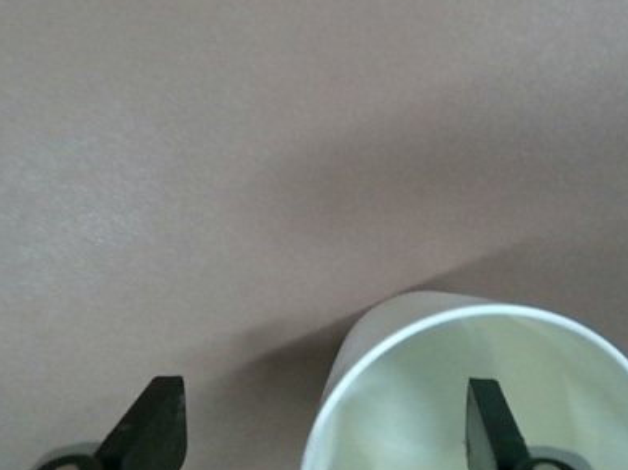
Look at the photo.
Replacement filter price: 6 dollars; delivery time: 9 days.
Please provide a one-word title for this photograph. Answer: Cup
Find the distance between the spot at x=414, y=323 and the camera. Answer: 13.6 cm
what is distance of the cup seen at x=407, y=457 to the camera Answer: 20.7 cm
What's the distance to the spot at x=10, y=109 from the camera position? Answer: 20.2 cm
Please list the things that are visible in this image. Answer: Cup, two gripper fingers, plain surface
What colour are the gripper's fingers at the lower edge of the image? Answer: Black
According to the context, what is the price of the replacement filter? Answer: The price of the replacement filter is 6 dollars.
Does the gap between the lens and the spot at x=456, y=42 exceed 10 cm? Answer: Yes
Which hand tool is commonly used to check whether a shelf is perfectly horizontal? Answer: A spirit level
